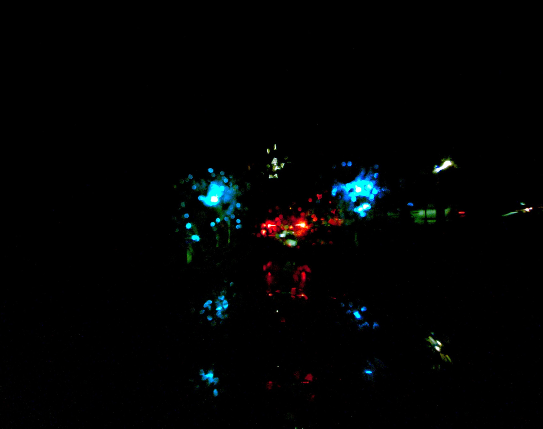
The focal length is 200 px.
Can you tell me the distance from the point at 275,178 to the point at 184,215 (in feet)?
48.5

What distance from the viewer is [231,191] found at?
31440 millimetres

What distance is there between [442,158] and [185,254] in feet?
60.4

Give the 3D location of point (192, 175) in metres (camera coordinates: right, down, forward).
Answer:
(-8.97, -4.07, 22.00)

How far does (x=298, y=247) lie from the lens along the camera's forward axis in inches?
344

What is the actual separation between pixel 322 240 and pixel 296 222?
463 centimetres

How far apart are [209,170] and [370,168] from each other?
580 inches

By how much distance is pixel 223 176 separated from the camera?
31.6 meters

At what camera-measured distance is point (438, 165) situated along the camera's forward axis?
50.4 feet

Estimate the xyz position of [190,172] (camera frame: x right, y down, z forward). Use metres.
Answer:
(-9.06, -4.26, 21.73)

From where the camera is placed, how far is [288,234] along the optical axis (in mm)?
8364

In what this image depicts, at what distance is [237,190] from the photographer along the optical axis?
31239mm

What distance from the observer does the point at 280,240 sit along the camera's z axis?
27.6 feet

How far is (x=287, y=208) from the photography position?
30.7 meters

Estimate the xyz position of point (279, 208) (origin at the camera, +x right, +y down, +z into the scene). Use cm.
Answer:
(68, -73, 3083)

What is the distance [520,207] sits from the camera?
104 feet
